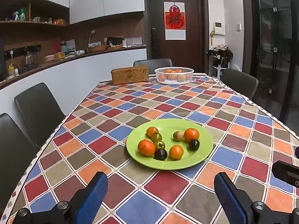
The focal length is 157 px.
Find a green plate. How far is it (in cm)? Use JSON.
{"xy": [198, 160], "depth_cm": 32.5}
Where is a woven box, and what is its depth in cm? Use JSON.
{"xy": [129, 74], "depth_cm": 98.7}
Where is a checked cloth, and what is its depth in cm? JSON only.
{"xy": [162, 213], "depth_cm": 24.1}
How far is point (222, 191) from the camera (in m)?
0.102
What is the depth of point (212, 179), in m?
0.300
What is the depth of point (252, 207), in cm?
7.1
